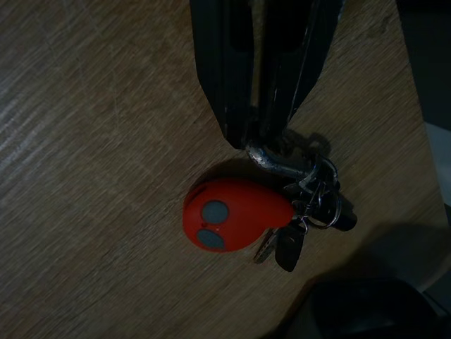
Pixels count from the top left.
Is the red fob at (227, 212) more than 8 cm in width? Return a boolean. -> False
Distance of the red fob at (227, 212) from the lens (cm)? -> 12.1 cm from the camera.
